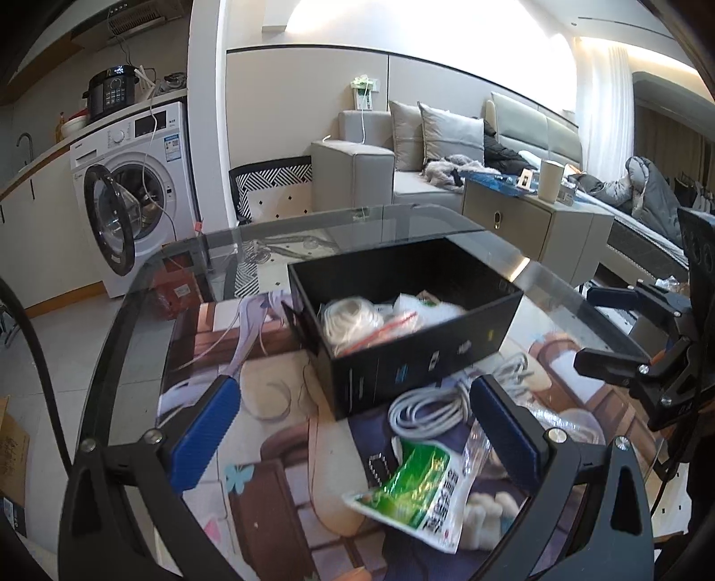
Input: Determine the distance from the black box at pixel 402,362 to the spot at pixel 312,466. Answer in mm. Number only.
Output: 97
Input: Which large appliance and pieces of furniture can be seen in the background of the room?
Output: washing machine, sofa, cabinet, bed
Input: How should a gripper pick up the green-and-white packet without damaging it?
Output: pinch it gently
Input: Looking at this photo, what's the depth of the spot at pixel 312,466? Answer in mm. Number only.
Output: 162
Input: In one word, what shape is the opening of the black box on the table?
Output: rectangular
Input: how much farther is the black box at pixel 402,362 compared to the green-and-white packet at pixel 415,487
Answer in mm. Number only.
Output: 53
